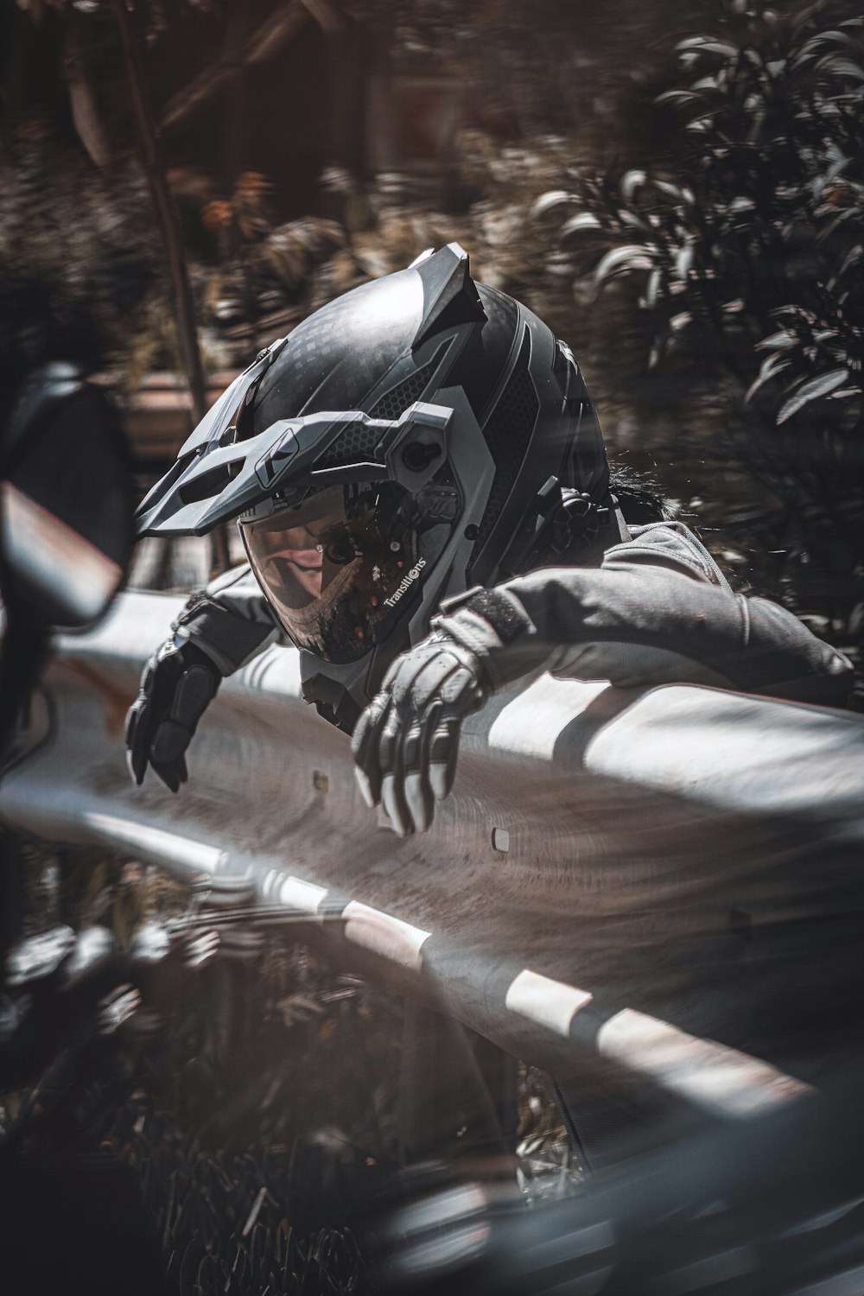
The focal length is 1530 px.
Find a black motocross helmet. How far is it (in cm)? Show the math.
Position in the image: (388, 466)
Opposite edges: (259, 582), (539, 321)
Span in pixels = √((539 − 259)² + (582 − 321)²) = 383 px
True span ≈ 30.6 cm
Depth = focal length × true span / span in pixels = 1530 × 30.6 / 383 = 122.2 cm
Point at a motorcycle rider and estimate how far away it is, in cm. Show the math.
Position in the image: (433, 539)
Opposite edges: (153, 487), (848, 663)
Span in pixels = √((848 − 153)² + (663 − 487)²) = 717 px
True span ≈ 56.8 cm
Depth = focal length × true span / span in pixels = 1530 × 56.8 / 717 = 121.2 cm
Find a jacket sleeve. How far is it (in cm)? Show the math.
Position in the image: (663, 625)
Opposite edges: (503, 588), (848, 658)
Span in pixels = √((848 − 503)² + (658 − 588)²) = 352 px
True span ≈ 24.6 cm
Depth = focal length × true span / span in pixels = 1530 × 24.6 / 352 = 106.9 cm
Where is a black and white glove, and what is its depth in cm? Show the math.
Position in the image: (431, 707)
Opposite edges: (375, 805), (493, 590)
Span in pixels = √((493 − 375)² + (805 − 590)²) = 245 px
True span ≈ 17.2 cm
Depth = focal length × true span / span in pixels = 1530 × 17.2 / 245 = 107.4 cm
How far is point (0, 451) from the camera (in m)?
1.531
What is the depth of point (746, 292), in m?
0.993
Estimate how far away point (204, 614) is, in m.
1.452
